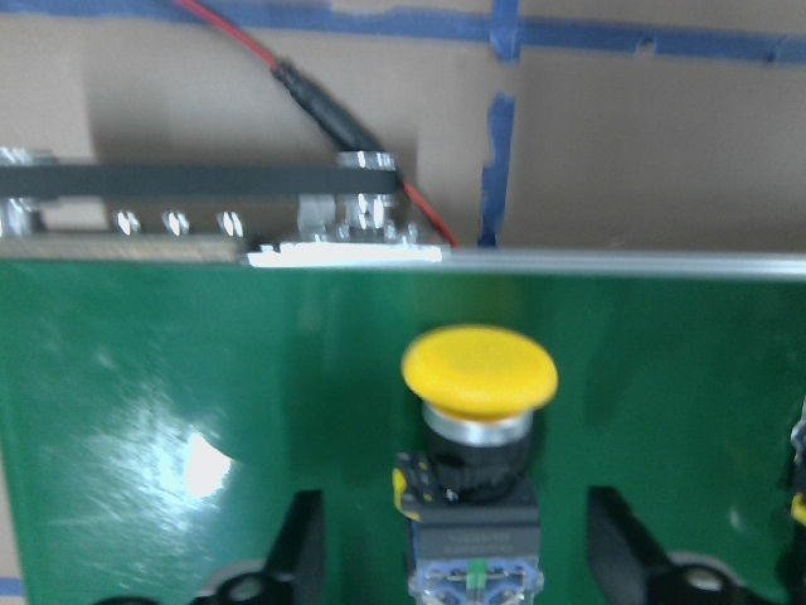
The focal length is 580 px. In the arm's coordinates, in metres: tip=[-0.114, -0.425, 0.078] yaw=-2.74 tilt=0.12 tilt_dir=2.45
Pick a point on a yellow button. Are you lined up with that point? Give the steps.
Yellow button: pixel (480, 372)
Where the gripper would land: (451, 514)
Gap right in the picture ≈ 0.009 m
Gap up in the picture ≈ 0.039 m
Picture right, in the arm's axes = (cos(yaw), sin(yaw)) = (cos(-2.74), sin(-2.74)) = (-0.920, -0.391)
Picture up, in the arm's axes = (-sin(yaw), cos(yaw)) = (0.391, -0.920)
Move = gap right × picture right + gap up × picture up = 0.009 × (-0.920, -0.391) + 0.039 × (0.391, -0.920) = (0.007, -0.039) m
Goal = tip + move = (-0.114, -0.425) + (0.007, -0.039) = (-0.107, -0.464) m
Length of the move = √(0.007² + (-0.039)²) = 0.040 m
Lined up (within 0.02 m)? 0.040 ≥ 0.02, so no
